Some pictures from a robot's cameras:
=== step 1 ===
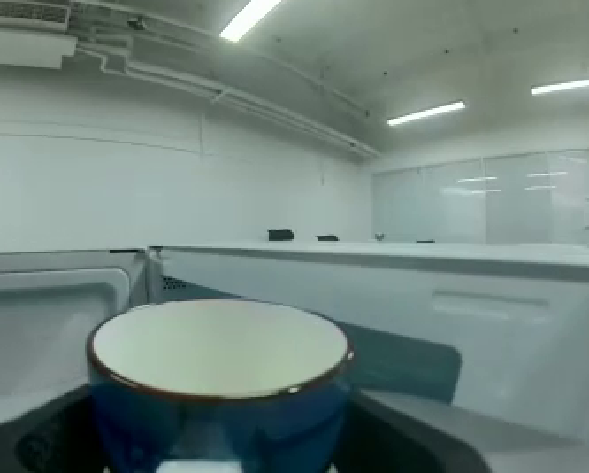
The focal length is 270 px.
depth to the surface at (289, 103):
4.49 m
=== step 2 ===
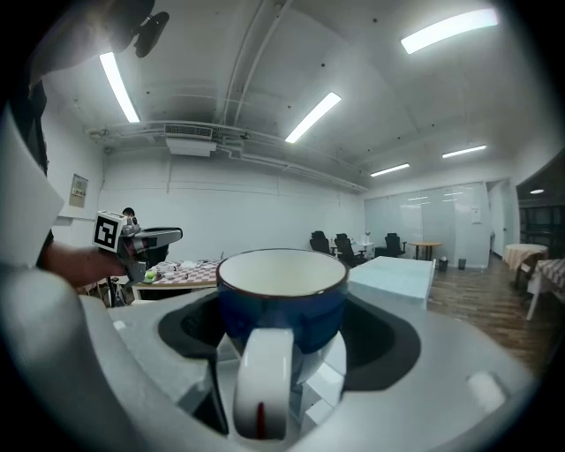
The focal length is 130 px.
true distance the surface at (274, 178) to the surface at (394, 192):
4.50 m
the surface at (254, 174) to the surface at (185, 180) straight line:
1.71 m
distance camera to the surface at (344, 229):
4.97 m
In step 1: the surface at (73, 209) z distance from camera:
2.21 m
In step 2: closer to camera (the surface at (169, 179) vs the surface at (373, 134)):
the surface at (169, 179)
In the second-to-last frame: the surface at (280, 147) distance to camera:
4.48 m
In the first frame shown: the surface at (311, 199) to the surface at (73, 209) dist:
3.91 m
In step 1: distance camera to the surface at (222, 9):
2.63 m
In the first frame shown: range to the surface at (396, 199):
5.82 m
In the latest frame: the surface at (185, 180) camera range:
2.57 m
